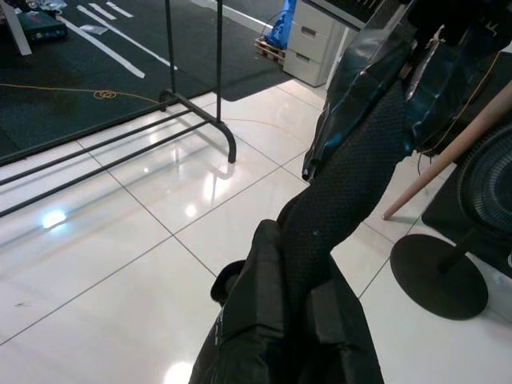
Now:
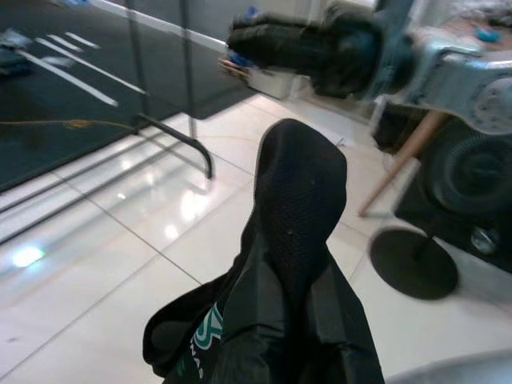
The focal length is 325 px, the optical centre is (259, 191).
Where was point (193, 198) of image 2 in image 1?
[213, 180]
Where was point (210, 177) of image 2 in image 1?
[232, 161]
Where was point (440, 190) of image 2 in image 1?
[480, 202]
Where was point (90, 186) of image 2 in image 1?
[111, 159]
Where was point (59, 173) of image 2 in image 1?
[83, 142]
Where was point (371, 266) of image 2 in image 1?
[392, 273]
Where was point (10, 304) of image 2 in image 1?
[22, 269]
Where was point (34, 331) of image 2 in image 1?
[41, 299]
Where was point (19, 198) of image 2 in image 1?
[42, 163]
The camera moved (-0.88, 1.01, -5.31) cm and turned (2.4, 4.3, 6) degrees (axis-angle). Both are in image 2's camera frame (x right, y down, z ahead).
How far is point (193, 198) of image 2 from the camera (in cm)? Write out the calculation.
Same point in image 1: (213, 180)
Lens distortion: small
Corrected for the turn = (213, 180) rotated by (-2.4, -4.3, -6) degrees = (188, 200)
Parallax in x = 188 − 193 = -5 px, too small to triangulate
Estimated depth ≈ 120.1 cm
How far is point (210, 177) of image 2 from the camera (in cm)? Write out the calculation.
Same point in image 1: (232, 161)
Lens distortion: small
Corrected for the turn = (232, 161) rotated by (-2.4, -4.3, -6) degrees = (205, 179)
Parallax in x = 205 − 210 = -5 px, too small to triangulate
Estimated depth ≈ 129.7 cm
